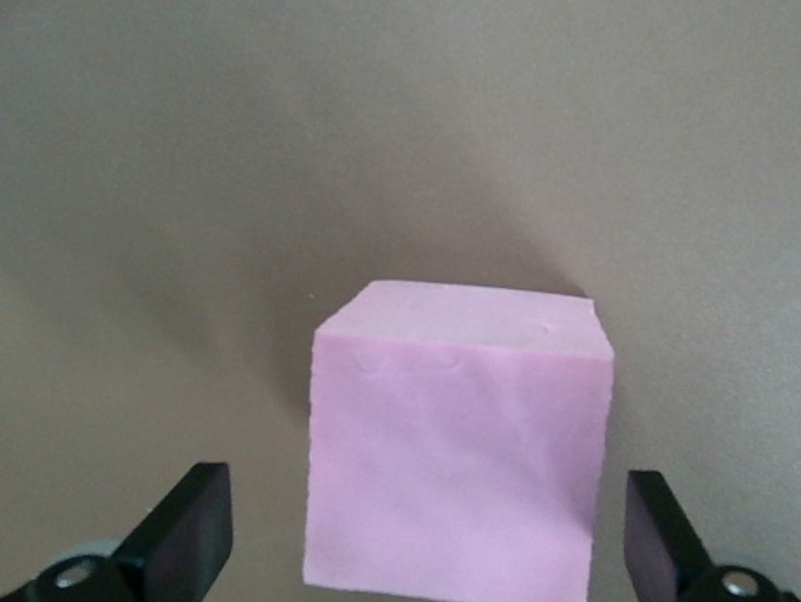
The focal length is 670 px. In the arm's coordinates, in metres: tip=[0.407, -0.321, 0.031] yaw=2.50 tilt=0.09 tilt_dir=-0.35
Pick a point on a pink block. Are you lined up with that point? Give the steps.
Pink block: pixel (460, 398)
Spot straight below the gripper: (429, 502)
Offset right in the picture ~ 0.011 m
Offset up in the picture ~ 0.034 m
Picture right, in the arm's axes = (cos(yaw), sin(yaw)) = (cos(2.50), sin(2.50)) = (-0.801, 0.598)
Picture up, in the arm's axes = (-sin(yaw), cos(yaw)) = (-0.598, -0.801)
Move = offset right * picture right + offset up * picture up = 0.011 * (-0.801, 0.598) + 0.034 * (-0.598, -0.801) = (-0.029, -0.021) m
New position = tip + move = (0.407, -0.321) + (-0.029, -0.021) = (0.378, -0.342) m
Distance to move = sqrt((-0.029)**2 + (-0.021)**2) = 0.036 m
Lined up (within 0.02 m)? 0.036 >= 0.02, so no
